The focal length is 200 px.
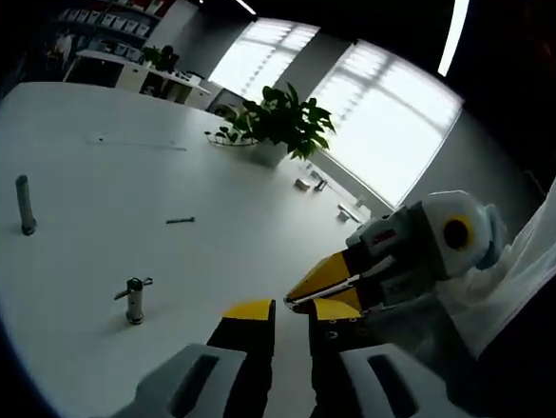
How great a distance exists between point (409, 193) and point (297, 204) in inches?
78.04

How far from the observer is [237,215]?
1.324 feet

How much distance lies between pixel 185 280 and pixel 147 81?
152.33 inches

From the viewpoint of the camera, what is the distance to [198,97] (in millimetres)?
2600

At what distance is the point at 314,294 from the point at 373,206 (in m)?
2.359

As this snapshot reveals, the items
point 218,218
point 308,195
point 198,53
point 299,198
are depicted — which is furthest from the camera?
point 198,53

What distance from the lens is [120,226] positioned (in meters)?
0.205

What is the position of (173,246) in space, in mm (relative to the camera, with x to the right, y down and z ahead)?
(-143, 50, 245)

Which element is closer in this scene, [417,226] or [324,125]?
[417,226]

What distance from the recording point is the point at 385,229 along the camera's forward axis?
14.9 centimetres

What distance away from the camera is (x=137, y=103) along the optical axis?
0.576 meters

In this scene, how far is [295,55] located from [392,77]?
1547 mm

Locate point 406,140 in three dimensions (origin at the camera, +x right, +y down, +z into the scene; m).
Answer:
(1.532, -0.835, 1.965)

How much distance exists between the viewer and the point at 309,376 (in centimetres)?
18.5

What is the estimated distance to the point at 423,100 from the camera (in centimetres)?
176.0

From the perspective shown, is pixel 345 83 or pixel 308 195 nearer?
pixel 308 195

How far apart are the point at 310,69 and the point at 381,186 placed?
1.882m

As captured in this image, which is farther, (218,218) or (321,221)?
(321,221)

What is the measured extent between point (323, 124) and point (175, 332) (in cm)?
84.2

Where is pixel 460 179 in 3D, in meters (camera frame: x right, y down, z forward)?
(2.178, -0.367, 1.652)

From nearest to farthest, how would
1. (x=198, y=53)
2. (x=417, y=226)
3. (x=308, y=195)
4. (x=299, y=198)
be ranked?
(x=417, y=226), (x=299, y=198), (x=308, y=195), (x=198, y=53)

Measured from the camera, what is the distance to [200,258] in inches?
10.16

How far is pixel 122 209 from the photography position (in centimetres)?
22.7
